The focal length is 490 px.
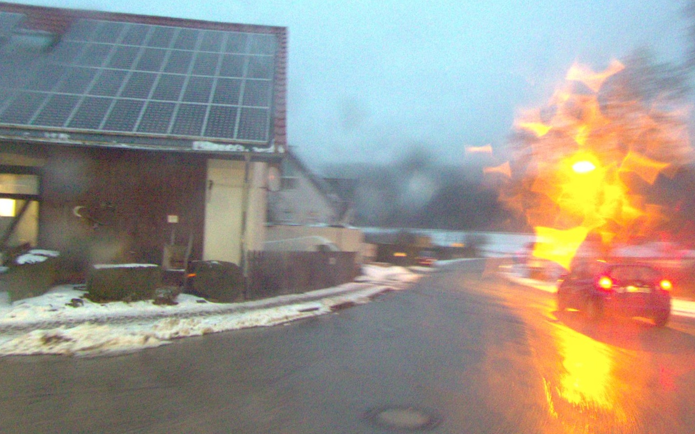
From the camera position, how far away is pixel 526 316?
1168 centimetres

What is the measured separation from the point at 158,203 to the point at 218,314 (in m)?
4.23

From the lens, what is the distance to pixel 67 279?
35.8 ft

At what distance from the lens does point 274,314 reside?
33.7 ft

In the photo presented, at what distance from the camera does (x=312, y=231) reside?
89.1 ft

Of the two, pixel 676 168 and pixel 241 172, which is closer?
pixel 241 172

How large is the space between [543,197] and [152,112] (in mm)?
23122

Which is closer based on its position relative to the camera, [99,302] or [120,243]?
[99,302]

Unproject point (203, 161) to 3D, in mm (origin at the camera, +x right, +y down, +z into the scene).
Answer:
(-3709, -1362, 12362)

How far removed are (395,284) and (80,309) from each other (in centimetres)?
1371

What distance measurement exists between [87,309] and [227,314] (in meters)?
2.60

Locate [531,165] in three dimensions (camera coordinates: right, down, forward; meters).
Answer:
(11.06, -2.96, 30.17)

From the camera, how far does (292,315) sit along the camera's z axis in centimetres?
1086

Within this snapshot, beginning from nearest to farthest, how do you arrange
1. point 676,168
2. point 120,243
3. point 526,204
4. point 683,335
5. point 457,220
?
point 683,335
point 120,243
point 676,168
point 526,204
point 457,220

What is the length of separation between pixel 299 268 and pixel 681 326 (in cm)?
946

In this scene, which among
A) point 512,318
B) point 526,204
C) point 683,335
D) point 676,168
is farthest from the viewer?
point 526,204

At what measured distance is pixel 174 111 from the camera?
1197cm

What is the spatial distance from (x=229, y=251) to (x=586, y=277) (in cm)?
874

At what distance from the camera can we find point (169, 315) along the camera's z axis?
8447mm

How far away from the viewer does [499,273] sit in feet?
178

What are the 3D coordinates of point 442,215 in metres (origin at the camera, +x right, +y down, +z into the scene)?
(15.33, -0.21, 80.10)

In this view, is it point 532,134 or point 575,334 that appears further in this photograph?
point 532,134

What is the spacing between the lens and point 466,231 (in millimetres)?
79335
